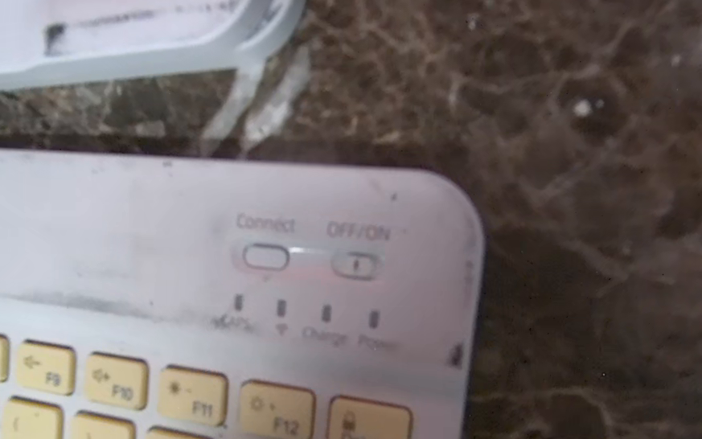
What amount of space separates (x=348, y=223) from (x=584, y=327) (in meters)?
0.041

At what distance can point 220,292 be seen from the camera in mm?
91

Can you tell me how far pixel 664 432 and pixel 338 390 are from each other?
0.051 m

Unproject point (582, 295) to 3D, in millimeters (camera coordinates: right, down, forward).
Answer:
(36, 12, 92)

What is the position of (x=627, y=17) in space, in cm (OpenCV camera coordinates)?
(4.1, -2.7, 9.5)

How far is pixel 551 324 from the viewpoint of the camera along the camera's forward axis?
0.092 m

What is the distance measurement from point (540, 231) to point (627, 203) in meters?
0.013

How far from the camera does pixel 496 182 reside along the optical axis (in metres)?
0.095

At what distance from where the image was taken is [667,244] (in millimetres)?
91

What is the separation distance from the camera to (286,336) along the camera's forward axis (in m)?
0.089

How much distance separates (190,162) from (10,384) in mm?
55

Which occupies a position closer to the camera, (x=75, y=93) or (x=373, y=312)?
(x=373, y=312)

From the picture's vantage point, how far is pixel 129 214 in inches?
3.77

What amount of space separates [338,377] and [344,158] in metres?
0.036

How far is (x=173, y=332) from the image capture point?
0.300ft

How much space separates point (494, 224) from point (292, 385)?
1.64 inches

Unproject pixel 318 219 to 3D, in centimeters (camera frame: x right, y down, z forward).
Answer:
(-0.6, 0.0, 9.1)

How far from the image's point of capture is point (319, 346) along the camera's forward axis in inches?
3.46

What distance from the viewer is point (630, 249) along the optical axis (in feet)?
0.301
